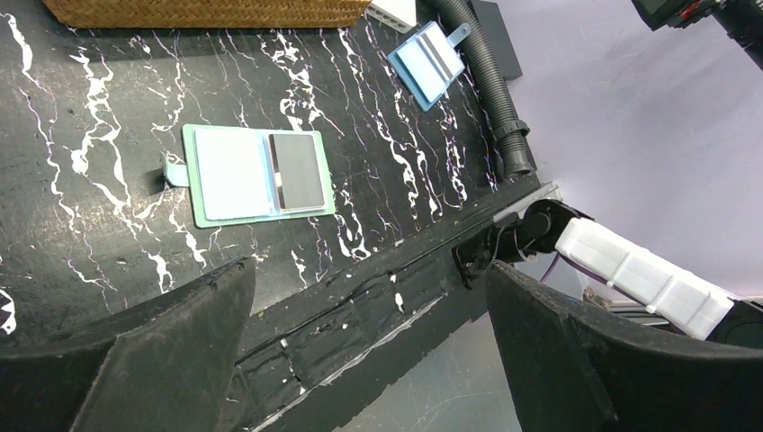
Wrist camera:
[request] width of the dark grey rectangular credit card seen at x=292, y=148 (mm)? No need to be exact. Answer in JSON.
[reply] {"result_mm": 55}
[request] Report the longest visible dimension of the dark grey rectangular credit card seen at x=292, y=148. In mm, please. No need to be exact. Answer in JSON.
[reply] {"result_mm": 87}
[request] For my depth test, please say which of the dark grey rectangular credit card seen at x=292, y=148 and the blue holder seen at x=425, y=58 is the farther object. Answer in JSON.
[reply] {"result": "blue holder"}
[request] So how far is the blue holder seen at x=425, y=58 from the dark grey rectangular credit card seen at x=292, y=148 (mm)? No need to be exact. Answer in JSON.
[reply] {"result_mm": 314}
